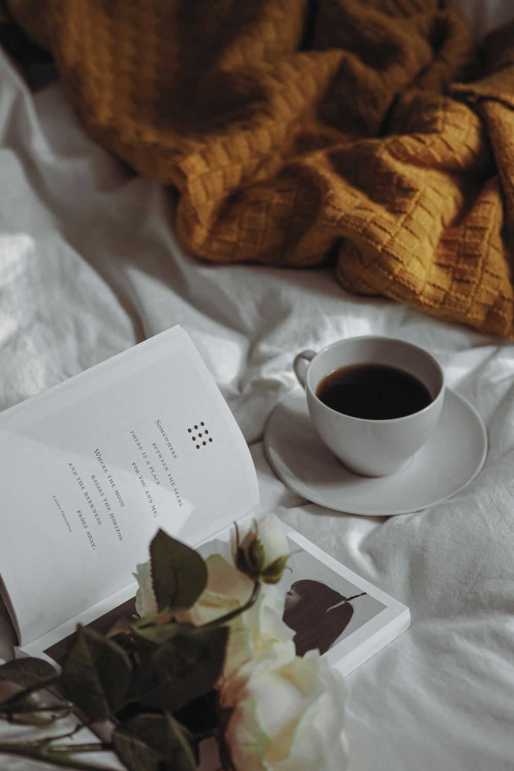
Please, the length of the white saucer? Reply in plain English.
Roughly 15.3 cm at its longest.
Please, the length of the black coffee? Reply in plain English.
Roughly 8.1 cm at its longest.
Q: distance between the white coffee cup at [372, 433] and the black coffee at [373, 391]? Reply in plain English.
6.3 cm or so.
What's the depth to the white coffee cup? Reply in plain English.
It's 69.5 cm away.
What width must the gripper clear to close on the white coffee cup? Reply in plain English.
Something like 9.4 cm.
